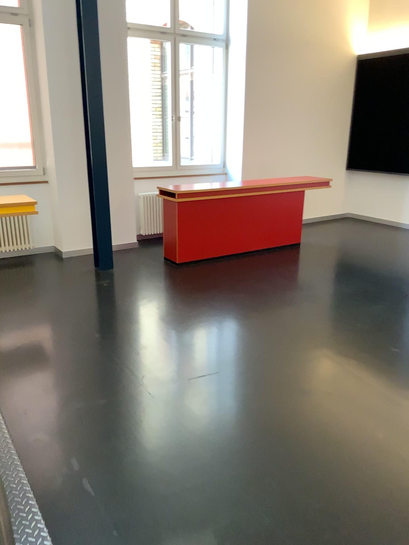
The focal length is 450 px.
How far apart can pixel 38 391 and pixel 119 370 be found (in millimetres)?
522

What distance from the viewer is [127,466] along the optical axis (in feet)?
7.13

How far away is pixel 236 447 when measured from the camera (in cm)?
232

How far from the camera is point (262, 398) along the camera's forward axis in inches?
108

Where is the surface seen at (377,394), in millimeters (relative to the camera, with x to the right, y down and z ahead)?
(1067, 784, 2787)

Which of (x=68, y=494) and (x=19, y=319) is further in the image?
(x=19, y=319)

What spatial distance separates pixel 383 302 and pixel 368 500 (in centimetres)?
256

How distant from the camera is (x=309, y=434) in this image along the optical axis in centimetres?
242

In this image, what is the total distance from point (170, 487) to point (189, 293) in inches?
98.6

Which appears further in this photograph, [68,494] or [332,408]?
[332,408]

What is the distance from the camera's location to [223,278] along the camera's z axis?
16.0 feet

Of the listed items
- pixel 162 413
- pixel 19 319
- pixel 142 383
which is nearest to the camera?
pixel 162 413

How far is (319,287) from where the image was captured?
15.2 ft

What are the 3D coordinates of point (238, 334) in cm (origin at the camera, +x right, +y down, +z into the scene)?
(28, 54, 359)

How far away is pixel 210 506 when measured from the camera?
6.40ft

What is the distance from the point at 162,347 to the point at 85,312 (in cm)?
95

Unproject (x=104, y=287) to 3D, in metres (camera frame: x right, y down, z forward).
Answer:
(-1.00, 0.21, 4.56)

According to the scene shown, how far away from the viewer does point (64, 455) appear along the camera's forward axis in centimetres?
222

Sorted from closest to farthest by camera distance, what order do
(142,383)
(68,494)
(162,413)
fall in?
1. (68,494)
2. (162,413)
3. (142,383)

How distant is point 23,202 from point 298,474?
344 cm

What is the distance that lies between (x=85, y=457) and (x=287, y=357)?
158 cm

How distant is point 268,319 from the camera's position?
387cm
